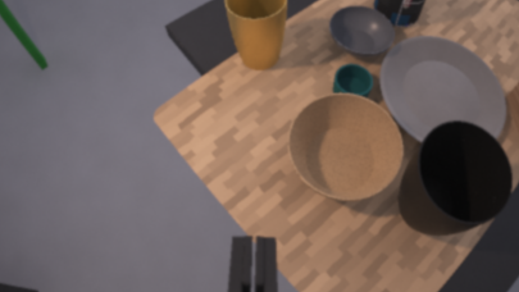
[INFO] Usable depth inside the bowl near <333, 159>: 4 centimeters
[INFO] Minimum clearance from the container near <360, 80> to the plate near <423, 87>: 1 centimeter
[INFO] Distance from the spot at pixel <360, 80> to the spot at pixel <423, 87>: 9 centimeters
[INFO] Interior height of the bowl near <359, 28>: 3 centimeters
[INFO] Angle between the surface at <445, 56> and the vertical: 69°
